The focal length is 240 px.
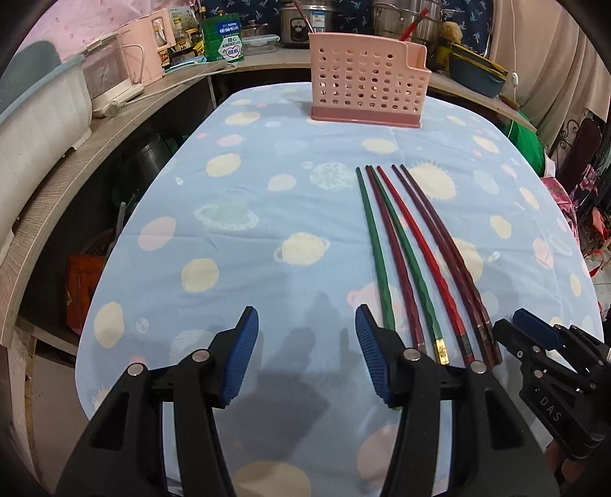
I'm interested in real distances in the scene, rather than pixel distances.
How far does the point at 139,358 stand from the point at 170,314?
0.166 feet

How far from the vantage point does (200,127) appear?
35.2 cm

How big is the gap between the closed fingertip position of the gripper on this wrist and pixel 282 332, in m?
0.041

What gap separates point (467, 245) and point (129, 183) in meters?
0.711

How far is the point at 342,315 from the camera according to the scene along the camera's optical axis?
16.5cm

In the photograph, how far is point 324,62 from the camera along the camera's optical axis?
25.9 cm

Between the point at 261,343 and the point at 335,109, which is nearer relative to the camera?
the point at 261,343

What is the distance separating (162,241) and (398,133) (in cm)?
34.9

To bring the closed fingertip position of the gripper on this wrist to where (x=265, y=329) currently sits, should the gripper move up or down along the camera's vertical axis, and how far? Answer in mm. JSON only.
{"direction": "down", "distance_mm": 23}

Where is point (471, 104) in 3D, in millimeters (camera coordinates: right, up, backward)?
(533, 461, -507)

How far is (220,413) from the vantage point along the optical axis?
12.3 centimetres

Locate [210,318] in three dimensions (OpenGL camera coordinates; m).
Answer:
(-0.073, -0.054, -0.164)

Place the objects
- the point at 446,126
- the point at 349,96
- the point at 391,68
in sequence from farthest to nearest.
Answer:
the point at 446,126 → the point at 349,96 → the point at 391,68

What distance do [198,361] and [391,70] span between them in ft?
1.265

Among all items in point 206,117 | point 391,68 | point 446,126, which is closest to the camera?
point 391,68

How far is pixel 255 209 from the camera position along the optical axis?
22.5cm

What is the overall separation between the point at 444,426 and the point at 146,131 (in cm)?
79.2

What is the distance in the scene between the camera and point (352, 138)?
0.297 meters

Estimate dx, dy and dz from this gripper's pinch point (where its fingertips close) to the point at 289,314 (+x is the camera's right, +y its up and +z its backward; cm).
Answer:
(-1.1, -1.3, -3.6)

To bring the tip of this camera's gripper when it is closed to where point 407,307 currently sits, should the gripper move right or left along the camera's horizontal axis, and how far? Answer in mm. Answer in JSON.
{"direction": "right", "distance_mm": 78}

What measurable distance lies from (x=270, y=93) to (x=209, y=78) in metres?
0.289

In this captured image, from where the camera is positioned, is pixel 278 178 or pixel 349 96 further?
pixel 349 96

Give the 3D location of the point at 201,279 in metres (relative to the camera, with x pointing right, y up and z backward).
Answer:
(-0.088, -0.026, -0.183)

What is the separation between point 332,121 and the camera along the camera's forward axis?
332mm

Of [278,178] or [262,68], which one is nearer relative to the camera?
[278,178]

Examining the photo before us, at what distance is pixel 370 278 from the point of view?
181mm

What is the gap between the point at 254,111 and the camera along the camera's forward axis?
0.374m
